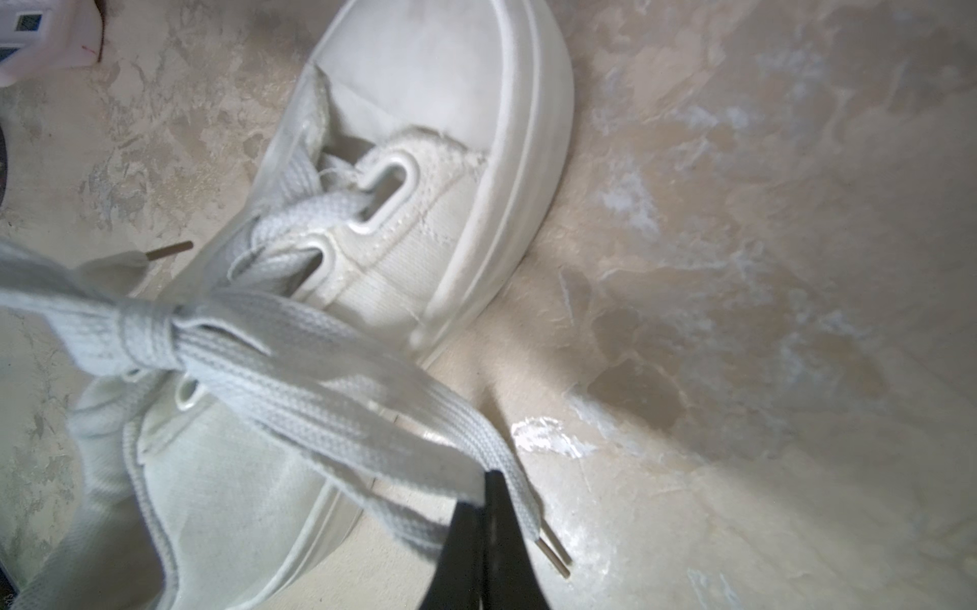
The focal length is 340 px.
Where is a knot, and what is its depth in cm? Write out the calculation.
Position in the image: (144, 323)
Opposite edges: (145, 300), (151, 368)
Span in pixels = √((151 − 145)² + (368 − 300)²) = 68 px
Actual span ≈ 1.5 cm
Distance from the camera = focal length × actual span / span in pixels = 340 × 1.5 / 68 = 7.5 cm
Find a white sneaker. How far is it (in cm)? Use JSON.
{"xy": [229, 428], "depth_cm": 9.0}
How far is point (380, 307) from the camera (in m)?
0.095
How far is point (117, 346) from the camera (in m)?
0.078
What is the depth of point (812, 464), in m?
0.106
